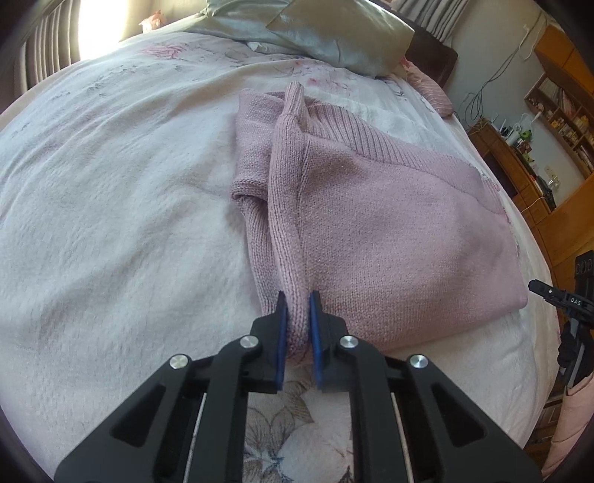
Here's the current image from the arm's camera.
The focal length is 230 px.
The 3D distance between the sleeve at (252,155) and pixel (385,242) comes to 11.8 centimetres.
The bed at (112,222) sits 10.7 centimetres from the camera.
The pink sweater at (390,222) sits 16.9 centimetres from the camera.
